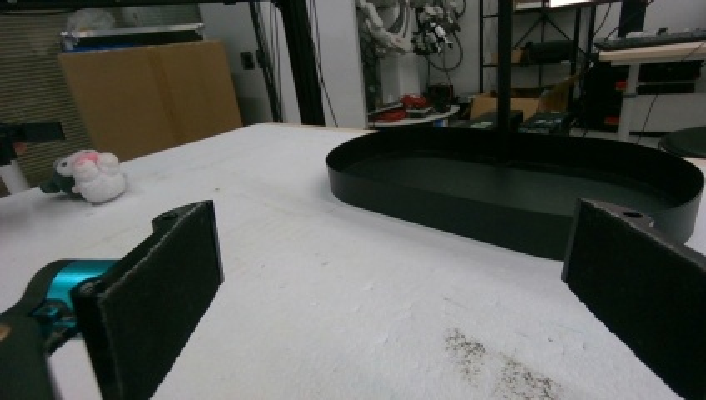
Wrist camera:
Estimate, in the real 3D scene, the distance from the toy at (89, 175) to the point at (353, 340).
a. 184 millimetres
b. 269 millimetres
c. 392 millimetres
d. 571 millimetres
c. 392 millimetres
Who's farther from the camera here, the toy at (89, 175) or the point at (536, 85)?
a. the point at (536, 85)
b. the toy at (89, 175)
a. the point at (536, 85)
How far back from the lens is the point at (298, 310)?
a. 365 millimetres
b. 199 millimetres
b. 199 millimetres
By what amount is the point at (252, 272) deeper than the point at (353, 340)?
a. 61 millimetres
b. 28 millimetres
a. 61 millimetres
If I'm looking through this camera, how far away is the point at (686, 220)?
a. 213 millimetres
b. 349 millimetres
a. 213 millimetres
